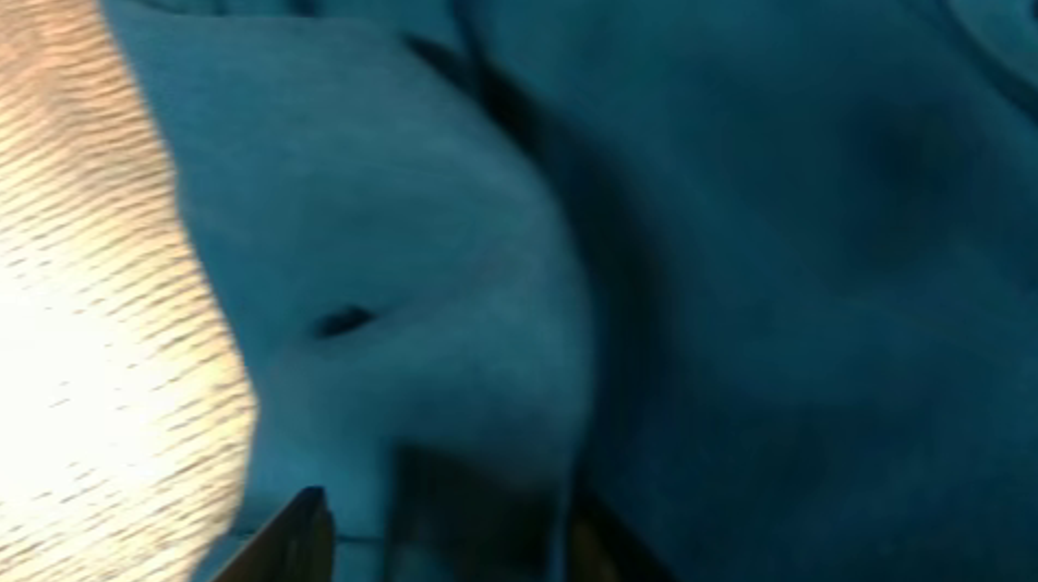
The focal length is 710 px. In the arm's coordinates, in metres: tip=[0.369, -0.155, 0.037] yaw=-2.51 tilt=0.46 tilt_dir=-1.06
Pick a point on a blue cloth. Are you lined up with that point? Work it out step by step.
Blue cloth: pixel (664, 171)
Going straight down, the gripper lands at: (443, 488)
Gap right in the image: about 0.043 m
Gap up in the image: about 0.054 m
Image right, in the arm's axes = (cos(yaw), sin(yaw)) = (cos(-2.51), sin(-2.51)) = (-0.807, -0.590)
Image up, in the arm's axes = (-sin(yaw), cos(yaw)) = (0.590, -0.807)
Move = gap right * image right + gap up * image up = 0.043 * (-0.807, -0.590) + 0.054 * (0.590, -0.807) = (-0.003, -0.069) m
Target = tip + move = (0.369, -0.155) + (-0.003, -0.069) = (0.366, -0.224) m
Distance to move = sqrt((-0.003)^2 + (-0.069)^2) = 0.069 m
Lined up (within 0.02 m)? 0.069 >= 0.02, so no
